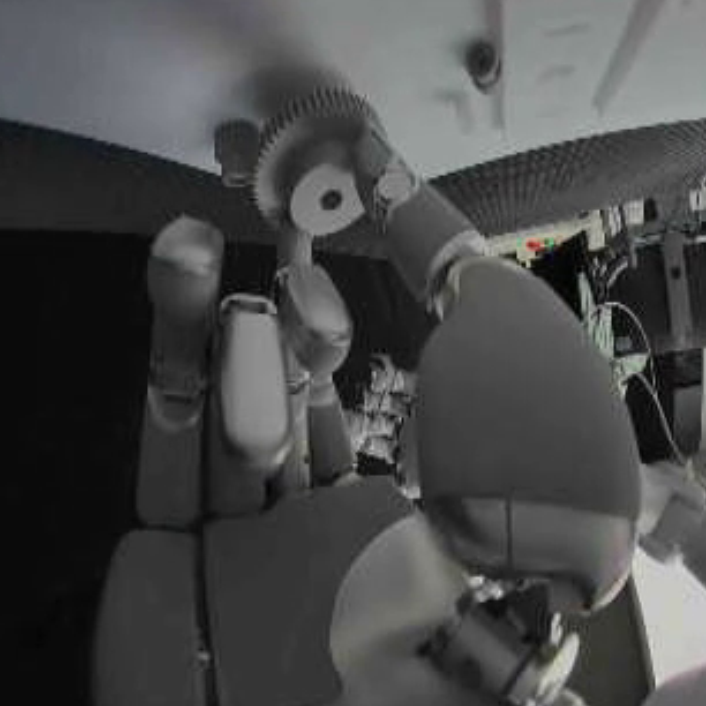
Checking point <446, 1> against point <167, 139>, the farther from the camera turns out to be point <167, 139>.
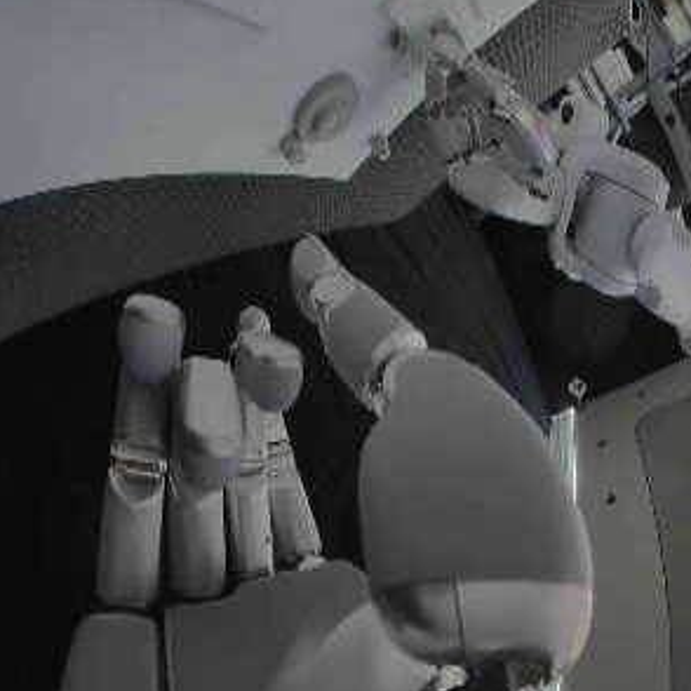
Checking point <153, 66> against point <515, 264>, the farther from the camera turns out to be point <515, 264>.
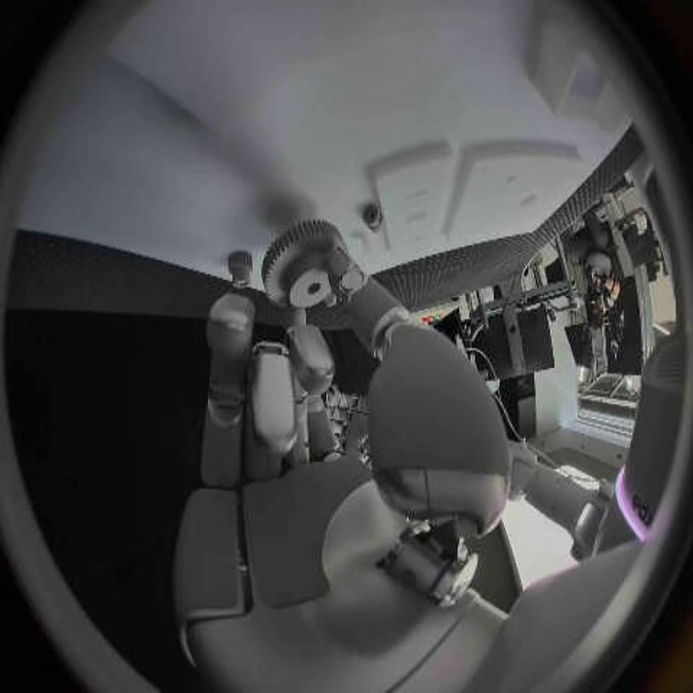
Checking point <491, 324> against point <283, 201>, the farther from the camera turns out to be point <491, 324>.
